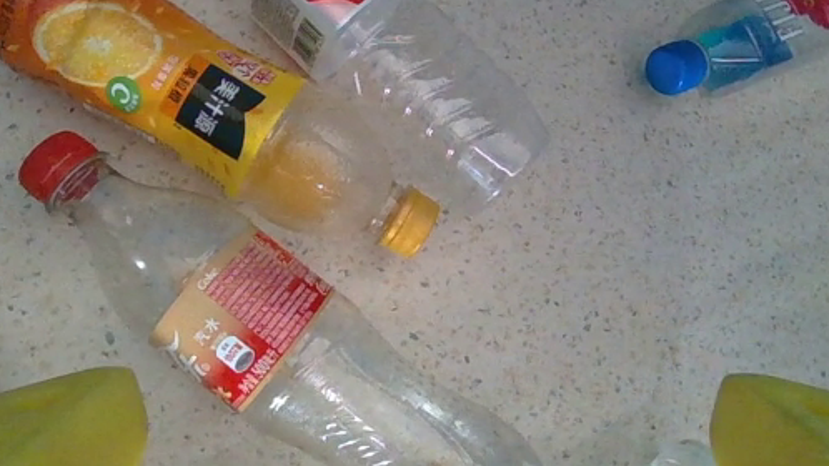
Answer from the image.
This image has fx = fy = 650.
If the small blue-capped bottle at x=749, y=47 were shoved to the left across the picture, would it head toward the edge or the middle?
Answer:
The middle.
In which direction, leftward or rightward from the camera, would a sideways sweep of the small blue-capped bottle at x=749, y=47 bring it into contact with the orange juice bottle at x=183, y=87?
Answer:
Leftward.
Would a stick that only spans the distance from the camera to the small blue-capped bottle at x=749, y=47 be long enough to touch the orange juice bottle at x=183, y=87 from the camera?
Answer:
Yes.
